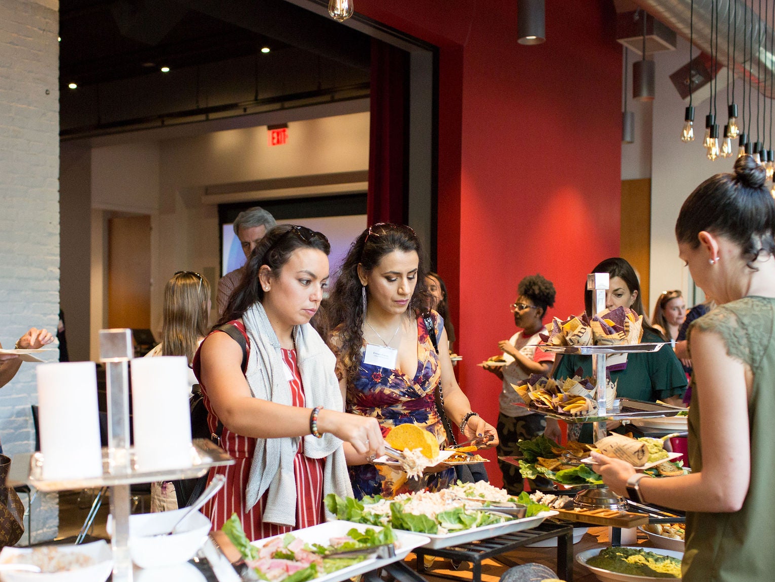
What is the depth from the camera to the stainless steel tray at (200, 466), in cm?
109.4
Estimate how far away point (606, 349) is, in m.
2.191
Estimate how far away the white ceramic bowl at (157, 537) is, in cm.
118.8
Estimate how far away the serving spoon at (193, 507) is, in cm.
121.2
